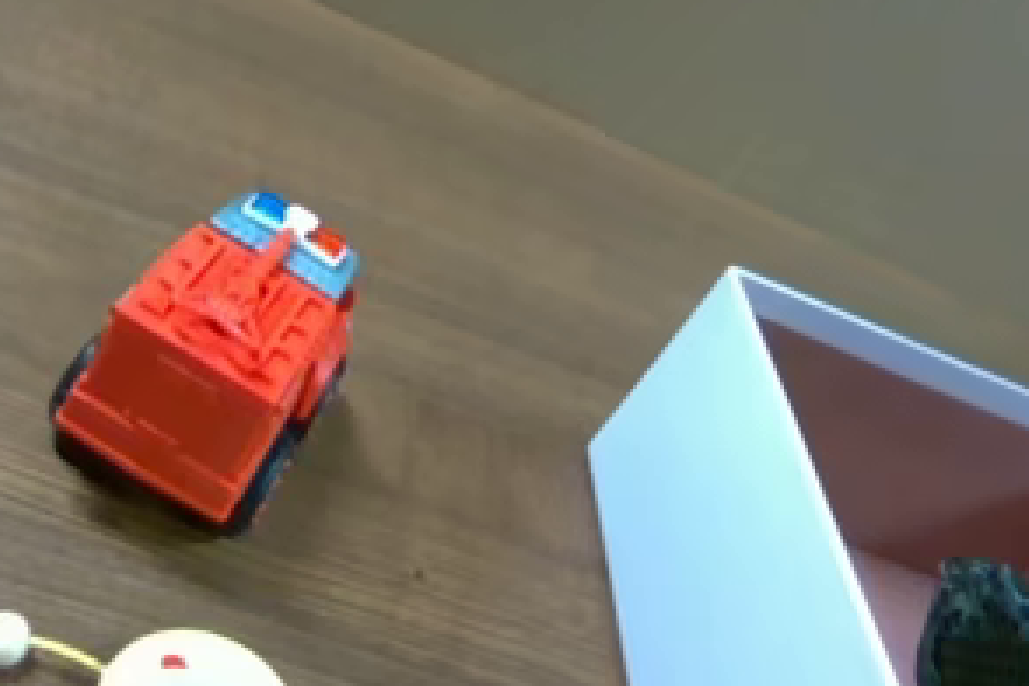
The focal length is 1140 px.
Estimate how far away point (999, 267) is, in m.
0.686
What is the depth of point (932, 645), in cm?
9.4
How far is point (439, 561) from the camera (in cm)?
33.8
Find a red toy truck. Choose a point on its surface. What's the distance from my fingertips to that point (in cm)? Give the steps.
Where the fingertips would meet: at (372, 611), depth ~ 9.5 cm
Red toy truck: at (197, 386), depth ~ 27.0 cm
Forward = object depth - fingertip depth = 27.0 - 9.5 = 17.5 cm
Right of the fingertips ~ -4.3 cm
Down from the fingertips ~ 0.8 cm
Total distance = sqrt(forward**2 + right**2 + down**2) = sqrt(17.5**2 + (-4.3)**2 + 0.8**2) = 18.0 cm
